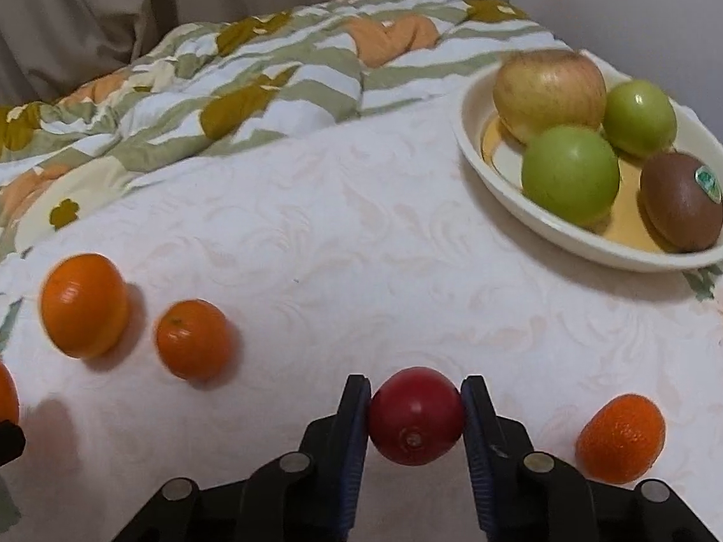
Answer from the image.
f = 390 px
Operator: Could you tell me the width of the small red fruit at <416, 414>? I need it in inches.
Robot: 1.1
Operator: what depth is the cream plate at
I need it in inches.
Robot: 9.0
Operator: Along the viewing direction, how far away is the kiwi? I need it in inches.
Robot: 6.5
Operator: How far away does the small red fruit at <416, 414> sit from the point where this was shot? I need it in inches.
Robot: 4.0
